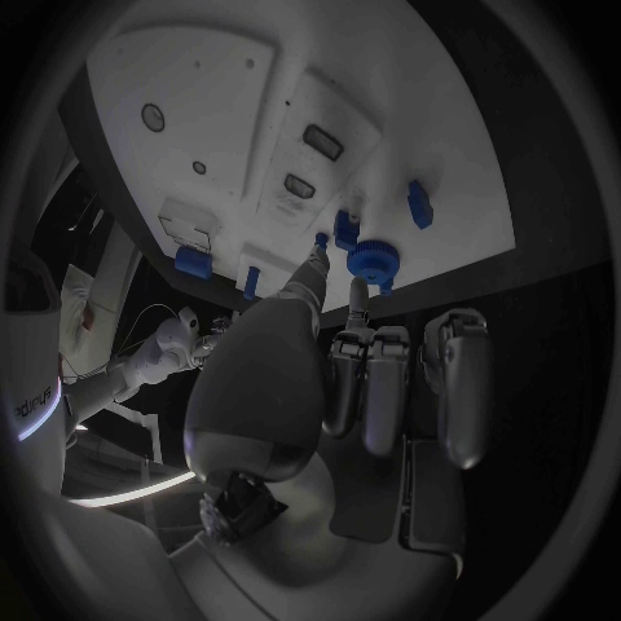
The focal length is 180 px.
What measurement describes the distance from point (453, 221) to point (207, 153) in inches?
7.88

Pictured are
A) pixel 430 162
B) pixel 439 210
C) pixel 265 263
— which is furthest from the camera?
pixel 265 263

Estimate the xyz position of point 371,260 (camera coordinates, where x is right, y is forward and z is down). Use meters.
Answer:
(0.060, 0.170, -0.043)

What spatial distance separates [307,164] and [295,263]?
13.8cm

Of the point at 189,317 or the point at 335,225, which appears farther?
the point at 189,317

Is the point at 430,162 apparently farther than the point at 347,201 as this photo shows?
No

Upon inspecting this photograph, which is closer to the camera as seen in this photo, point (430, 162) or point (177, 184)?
point (430, 162)

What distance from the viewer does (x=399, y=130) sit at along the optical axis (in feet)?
0.238

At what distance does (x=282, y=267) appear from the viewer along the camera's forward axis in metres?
0.229

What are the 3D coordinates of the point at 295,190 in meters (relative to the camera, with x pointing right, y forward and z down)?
(-0.014, 0.120, -0.074)

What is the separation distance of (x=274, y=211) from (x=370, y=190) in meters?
0.082

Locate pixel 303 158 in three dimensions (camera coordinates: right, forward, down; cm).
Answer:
(-0.7, 9.6, -7.9)

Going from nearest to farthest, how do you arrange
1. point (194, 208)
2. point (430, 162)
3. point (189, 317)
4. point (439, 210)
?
point (430, 162)
point (439, 210)
point (194, 208)
point (189, 317)

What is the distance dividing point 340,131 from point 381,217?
0.076m

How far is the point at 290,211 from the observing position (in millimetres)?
140

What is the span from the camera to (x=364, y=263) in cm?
17.4

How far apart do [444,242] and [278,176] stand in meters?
0.157

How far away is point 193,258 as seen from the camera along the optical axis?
0.750 feet

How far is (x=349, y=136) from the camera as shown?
78 mm

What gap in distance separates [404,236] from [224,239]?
215 mm

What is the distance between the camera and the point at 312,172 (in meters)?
0.104

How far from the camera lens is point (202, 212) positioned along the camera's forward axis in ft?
0.522

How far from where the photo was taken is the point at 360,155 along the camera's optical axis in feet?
0.286
